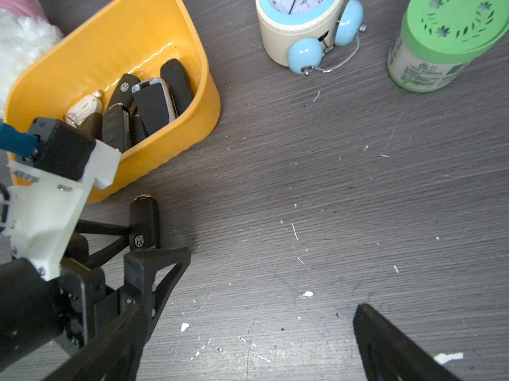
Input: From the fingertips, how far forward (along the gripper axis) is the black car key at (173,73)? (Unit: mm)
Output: 214 mm.
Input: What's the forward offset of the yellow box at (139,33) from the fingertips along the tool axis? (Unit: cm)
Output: 23.2 cm.
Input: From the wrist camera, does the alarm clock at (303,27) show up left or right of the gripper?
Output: Right.
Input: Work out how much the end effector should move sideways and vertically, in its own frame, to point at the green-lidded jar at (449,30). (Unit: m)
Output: Right 0.140 m / up 0.116 m.
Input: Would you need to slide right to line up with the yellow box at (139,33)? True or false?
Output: False.
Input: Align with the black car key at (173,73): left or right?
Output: Left.
